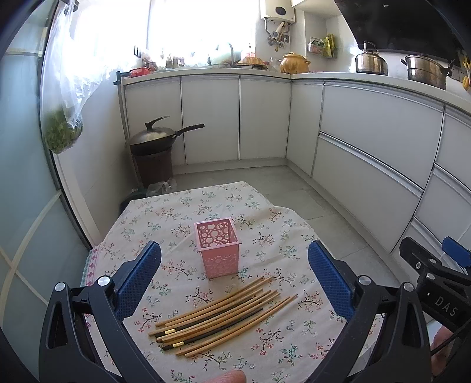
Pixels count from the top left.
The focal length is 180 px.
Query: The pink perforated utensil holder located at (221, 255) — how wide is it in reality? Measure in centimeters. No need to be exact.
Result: Somewhere near 7 centimeters.
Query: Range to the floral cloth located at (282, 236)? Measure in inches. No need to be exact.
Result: Somewhere near 18 inches.
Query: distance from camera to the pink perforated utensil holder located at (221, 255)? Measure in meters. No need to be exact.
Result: Maybe 0.32 meters.
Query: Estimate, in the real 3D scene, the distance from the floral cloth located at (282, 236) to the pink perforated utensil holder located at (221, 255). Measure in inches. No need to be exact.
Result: Around 8 inches, point to point.
